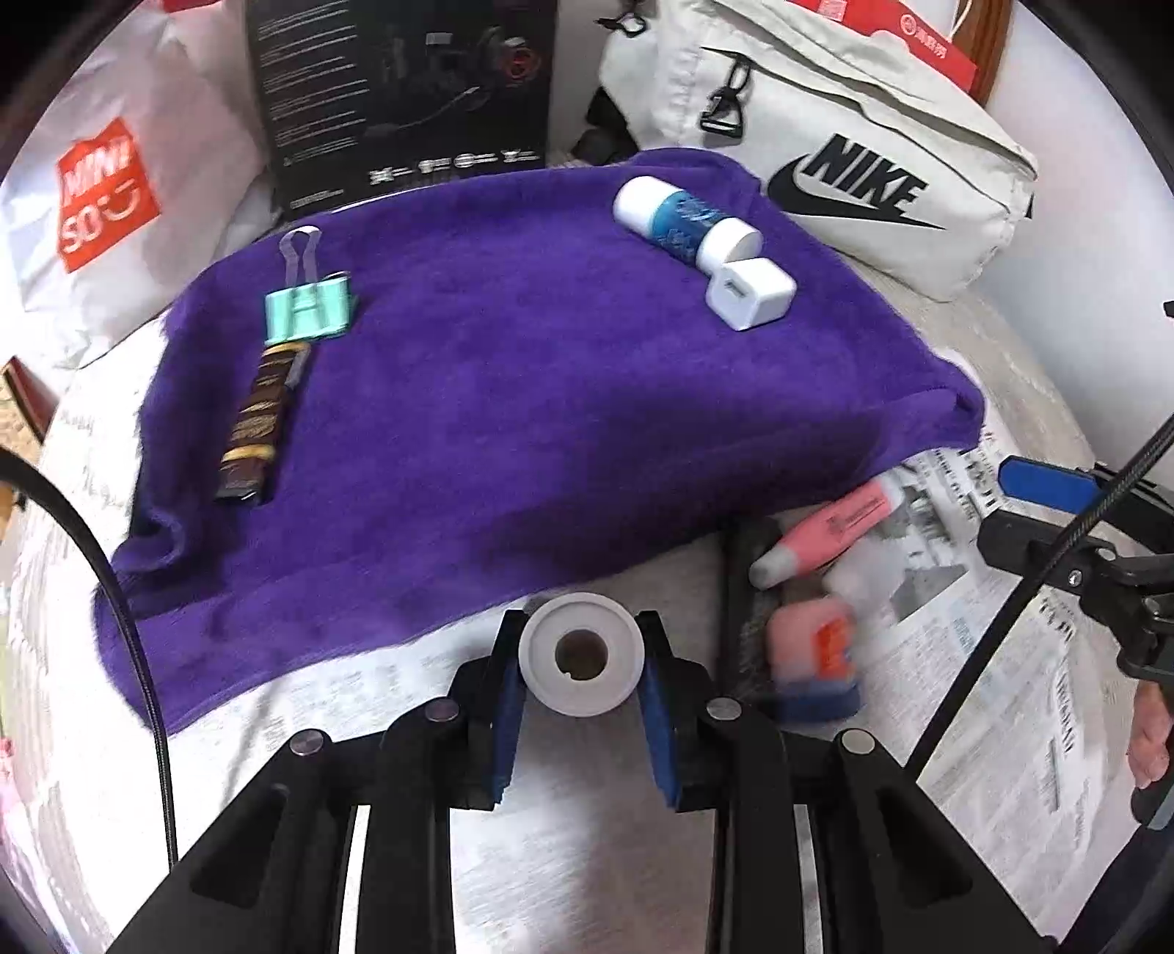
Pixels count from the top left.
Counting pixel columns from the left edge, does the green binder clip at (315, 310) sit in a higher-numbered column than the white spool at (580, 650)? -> No.
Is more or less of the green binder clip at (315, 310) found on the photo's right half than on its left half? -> Less.
